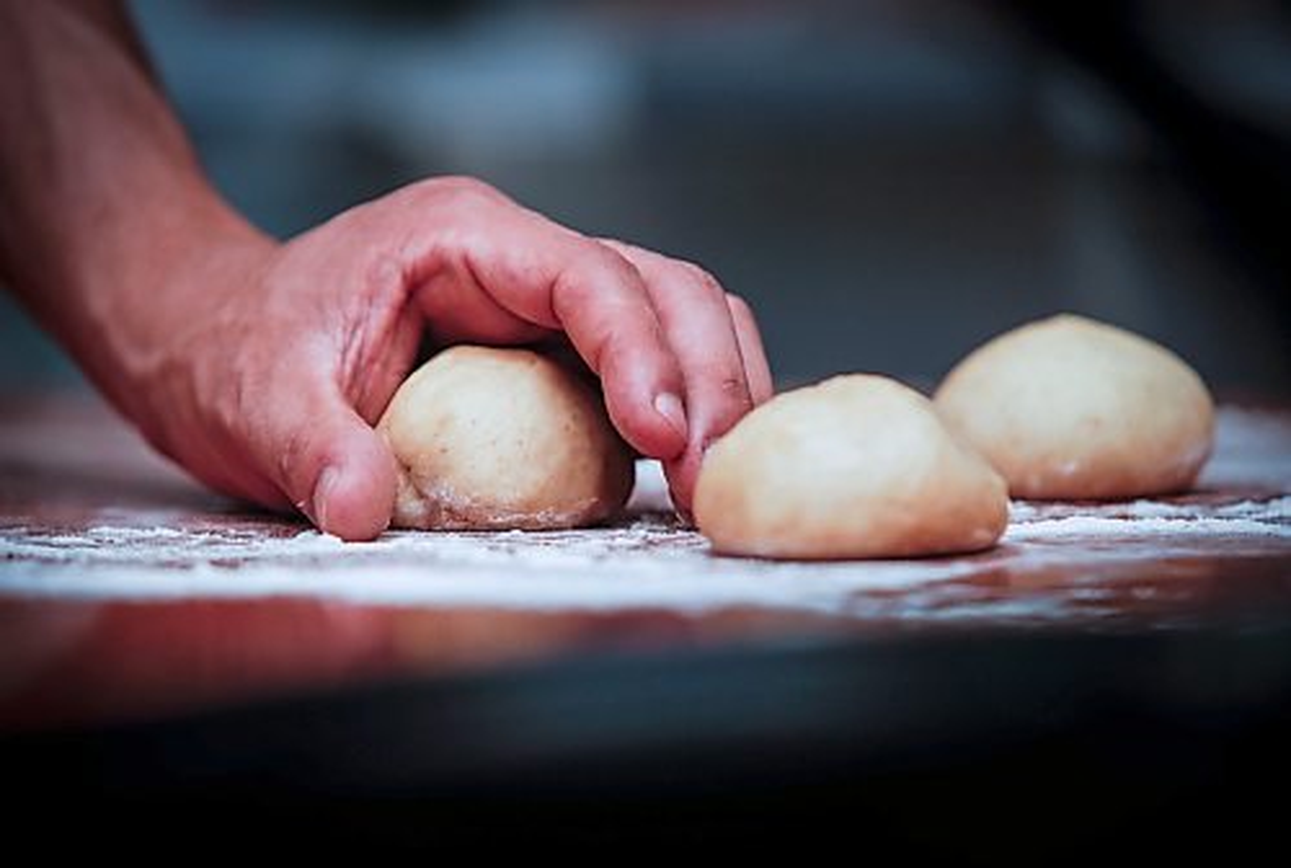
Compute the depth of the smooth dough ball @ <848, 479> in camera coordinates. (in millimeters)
About 653 millimeters
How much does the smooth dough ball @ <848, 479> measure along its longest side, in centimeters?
About 7.3 centimeters
